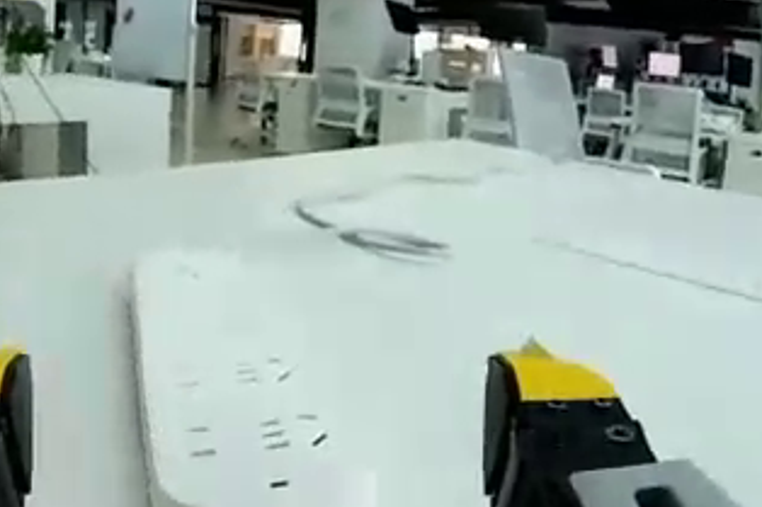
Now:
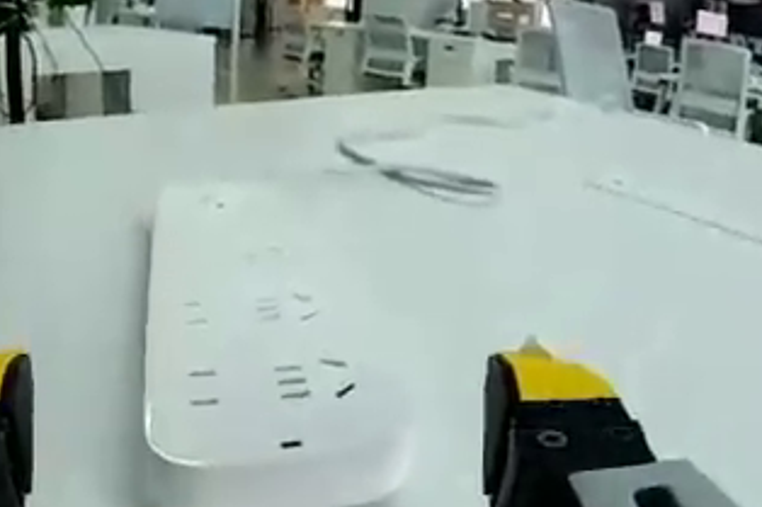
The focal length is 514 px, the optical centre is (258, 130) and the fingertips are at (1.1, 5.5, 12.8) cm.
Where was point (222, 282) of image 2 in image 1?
[203, 348]
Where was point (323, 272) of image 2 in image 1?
[292, 337]
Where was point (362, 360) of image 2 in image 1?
[332, 415]
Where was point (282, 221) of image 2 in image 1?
[252, 290]
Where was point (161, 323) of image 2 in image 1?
[153, 385]
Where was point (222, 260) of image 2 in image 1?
[201, 328]
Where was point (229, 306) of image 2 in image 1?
[212, 370]
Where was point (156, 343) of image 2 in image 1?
[151, 402]
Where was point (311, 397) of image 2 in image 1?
[291, 446]
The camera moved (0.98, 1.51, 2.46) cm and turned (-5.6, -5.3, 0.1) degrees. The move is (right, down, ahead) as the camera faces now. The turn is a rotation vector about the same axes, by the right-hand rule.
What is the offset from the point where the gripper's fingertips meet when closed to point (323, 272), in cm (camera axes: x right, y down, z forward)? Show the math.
In image 1: (292, 337)
Lens distortion: small
With the camera's turn undone = (292, 337) rotated by (5.6, 5.3, -0.1) degrees = (339, 282)
Parallax in x = 339 - 323 = 16 px
Pixels from centre = 339 - 258 = 81 px
Depth = (focal length * move right - pixels from centre * move ahead) / parallax = (514 * 0.98 - 81 * 2.46) / 16 = (503.72 - 199.26) / 16 = 304.46 / 16 = 19.0 cm
Right of the camera ~ 2.5 cm
Down from the camera ~ 5.5 cm
Offset = (right, down, depth) - fingertips = (2.5, 5.5, 19.0) - (1.1, 5.5, 12.8) = (1.4, 0.0, 6.2) cm
Between the fingers? no
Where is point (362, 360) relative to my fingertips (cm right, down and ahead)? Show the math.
In image 1: (332, 415)
Lens distortion: large, but it mostly cancels out here
With the camera's turn undone = (332, 415) rotated by (5.6, 5.3, -0.1) degrees = (377, 357)
Parallax in x = 377 - 362 = 15 px
Pixels from centre = 377 - 258 = 119 px
Depth = (focal length * move right - pixels from centre * move ahead) / parallax = (514 * 0.98 - 119 * 2.46) / 15 = (503.72 - 292.74) / 15 = 210.98 / 15 = 14.1 cm
Right of the camera ~ 3.1 cm
Down from the camera ~ 6.9 cm
Offset = (right, down, depth) - fingertips = (3.1, 6.9, 14.1) - (1.1, 5.5, 12.8) = (2.0, 1.4, 1.3) cm
Between the fingers? maybe
